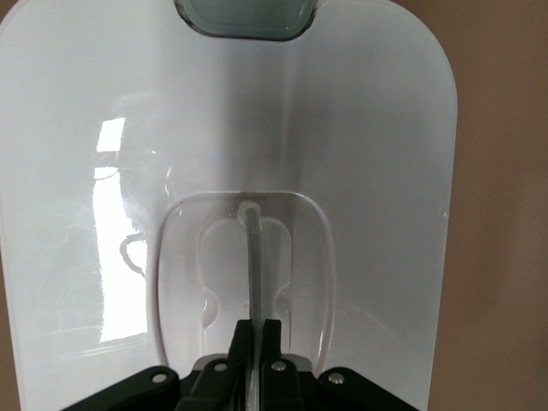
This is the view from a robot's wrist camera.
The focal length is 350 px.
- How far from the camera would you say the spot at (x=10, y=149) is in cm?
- I'd estimate 22.6 cm.
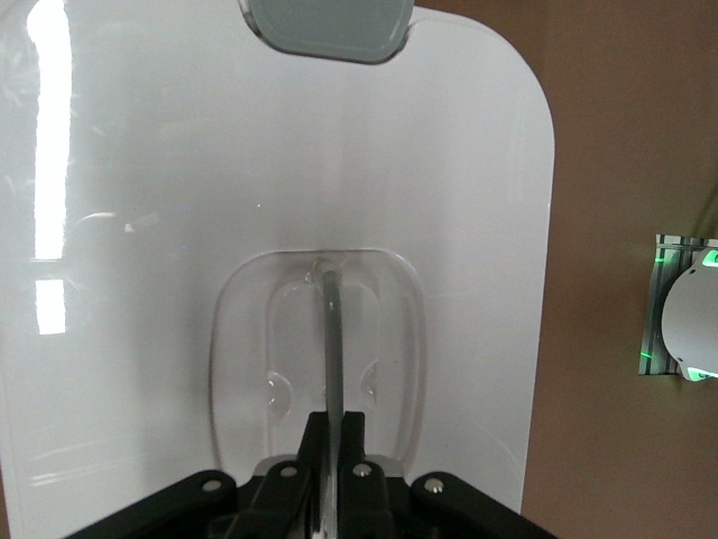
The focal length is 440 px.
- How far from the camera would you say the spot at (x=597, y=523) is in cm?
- I'd estimate 58.7 cm.
